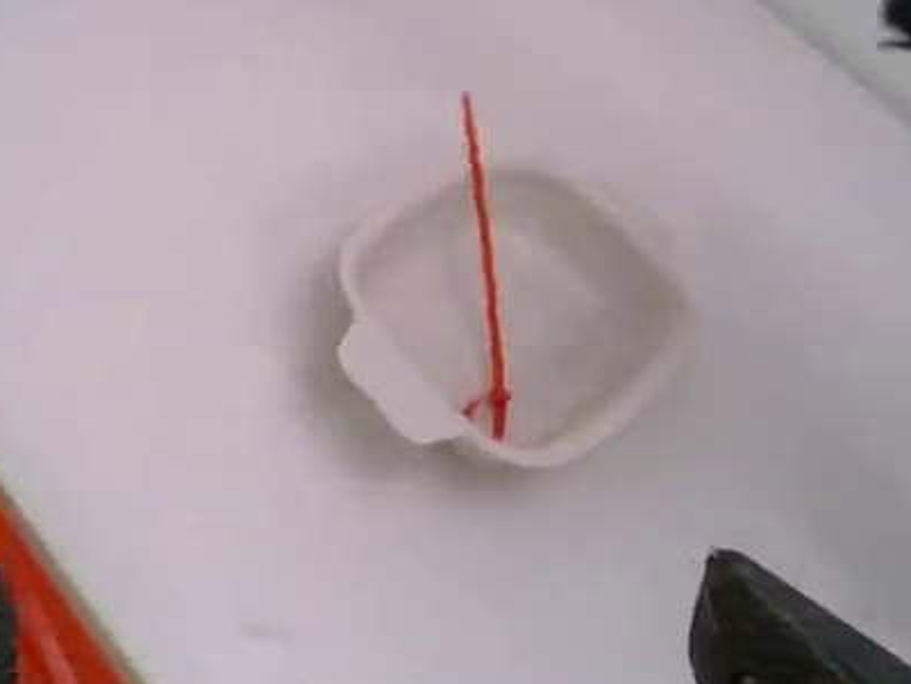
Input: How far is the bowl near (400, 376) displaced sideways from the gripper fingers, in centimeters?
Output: It comes to 2.0cm right.
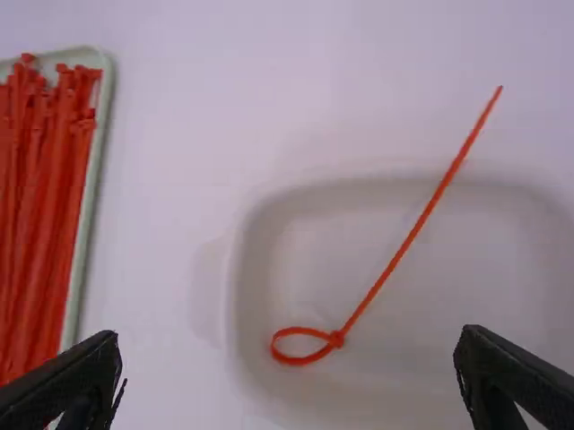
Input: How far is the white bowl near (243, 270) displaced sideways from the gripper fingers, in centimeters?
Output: It comes to 2.8cm left.
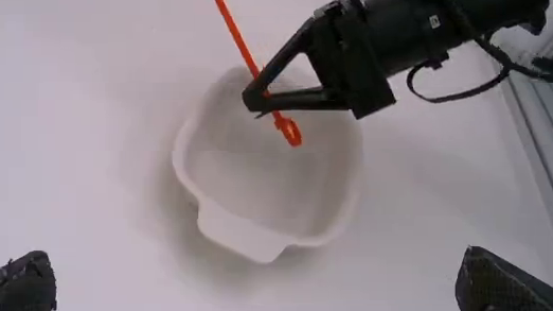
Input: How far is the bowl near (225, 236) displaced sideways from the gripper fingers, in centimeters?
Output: It comes to 1.9cm left.
